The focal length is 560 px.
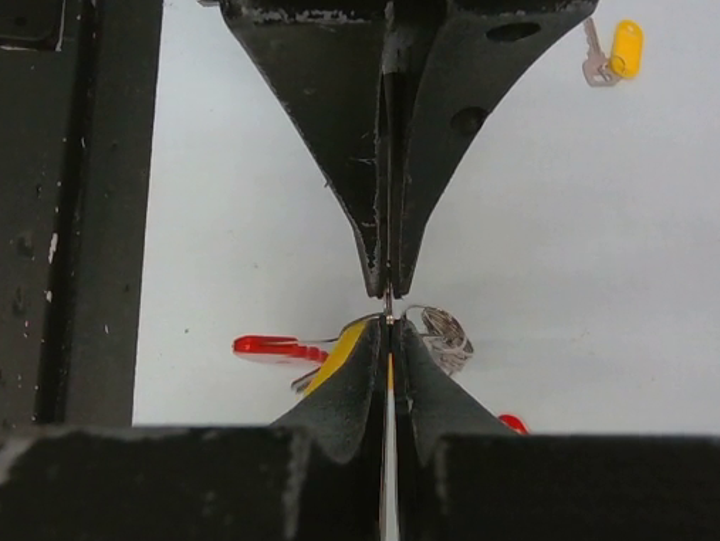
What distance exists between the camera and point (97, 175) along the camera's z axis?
12.29 inches

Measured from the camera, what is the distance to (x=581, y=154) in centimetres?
35.9

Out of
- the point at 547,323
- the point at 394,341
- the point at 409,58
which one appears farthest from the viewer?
the point at 547,323

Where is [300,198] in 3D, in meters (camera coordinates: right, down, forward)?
(-0.033, -0.041, 0.319)

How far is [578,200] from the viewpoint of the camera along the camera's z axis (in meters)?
0.352

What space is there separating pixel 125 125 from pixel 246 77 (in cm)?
7.3

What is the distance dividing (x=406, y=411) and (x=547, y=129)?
31.7cm

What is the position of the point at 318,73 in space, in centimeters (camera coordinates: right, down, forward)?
(-0.7, -3.2, 8.9)

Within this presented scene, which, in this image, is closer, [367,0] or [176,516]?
[176,516]

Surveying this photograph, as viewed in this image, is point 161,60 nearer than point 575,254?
Yes

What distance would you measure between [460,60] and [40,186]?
0.272 metres

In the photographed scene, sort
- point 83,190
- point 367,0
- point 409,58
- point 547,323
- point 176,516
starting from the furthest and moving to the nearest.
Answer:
point 547,323
point 83,190
point 409,58
point 367,0
point 176,516

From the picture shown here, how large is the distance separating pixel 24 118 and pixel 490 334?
0.279 m

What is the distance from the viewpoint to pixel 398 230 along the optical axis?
14.3 cm

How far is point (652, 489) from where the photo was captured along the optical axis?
0.102ft

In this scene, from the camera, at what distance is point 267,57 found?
0.275 feet

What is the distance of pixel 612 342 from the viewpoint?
337 millimetres

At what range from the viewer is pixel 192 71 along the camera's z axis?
1.057 feet

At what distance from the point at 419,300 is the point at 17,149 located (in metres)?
0.226

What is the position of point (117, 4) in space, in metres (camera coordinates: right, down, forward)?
(-0.141, -0.155, 0.330)

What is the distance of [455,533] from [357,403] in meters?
0.058

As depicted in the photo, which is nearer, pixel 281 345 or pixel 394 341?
pixel 394 341

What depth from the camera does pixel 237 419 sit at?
291mm
